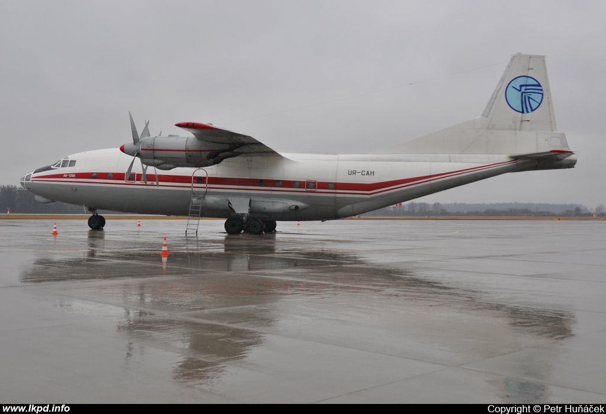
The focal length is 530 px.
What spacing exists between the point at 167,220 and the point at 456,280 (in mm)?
47698

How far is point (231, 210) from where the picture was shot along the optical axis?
2778 cm

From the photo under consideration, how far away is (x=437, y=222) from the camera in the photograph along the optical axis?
229 feet

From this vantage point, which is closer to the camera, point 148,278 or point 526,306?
point 526,306

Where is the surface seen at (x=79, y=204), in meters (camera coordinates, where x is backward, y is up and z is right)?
(-30.16, 0.15, -12.71)

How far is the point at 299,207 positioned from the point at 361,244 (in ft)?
16.6

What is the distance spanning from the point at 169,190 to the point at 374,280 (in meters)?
18.2

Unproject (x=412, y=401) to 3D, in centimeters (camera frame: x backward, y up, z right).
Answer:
(-447, -164, 92)

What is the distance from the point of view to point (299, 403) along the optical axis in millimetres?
4414

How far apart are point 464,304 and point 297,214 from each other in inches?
744

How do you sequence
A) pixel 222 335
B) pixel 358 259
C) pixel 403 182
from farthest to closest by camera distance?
pixel 403 182
pixel 358 259
pixel 222 335

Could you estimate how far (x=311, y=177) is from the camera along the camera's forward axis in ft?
89.8

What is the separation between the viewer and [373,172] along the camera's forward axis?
1061 inches

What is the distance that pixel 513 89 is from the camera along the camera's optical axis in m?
26.8

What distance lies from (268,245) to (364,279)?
32.7 feet

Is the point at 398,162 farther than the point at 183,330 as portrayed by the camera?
Yes

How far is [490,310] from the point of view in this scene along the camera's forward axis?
872cm

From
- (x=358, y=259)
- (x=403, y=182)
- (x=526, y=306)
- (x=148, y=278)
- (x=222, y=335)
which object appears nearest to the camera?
(x=222, y=335)

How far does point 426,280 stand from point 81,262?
9240 mm

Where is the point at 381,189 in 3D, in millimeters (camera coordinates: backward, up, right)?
(-26875, 883, 3964)

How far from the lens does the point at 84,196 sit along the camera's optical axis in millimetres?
29312

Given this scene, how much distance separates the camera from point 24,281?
11.0 metres

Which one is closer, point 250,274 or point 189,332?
point 189,332
